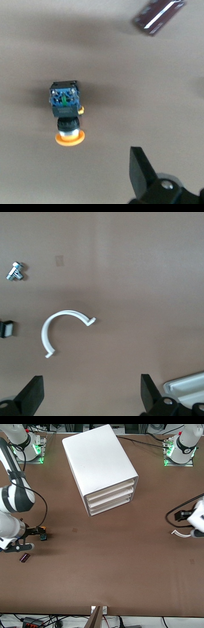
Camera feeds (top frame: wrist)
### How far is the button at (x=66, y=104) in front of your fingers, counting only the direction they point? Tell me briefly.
Roughly 11.2 cm.

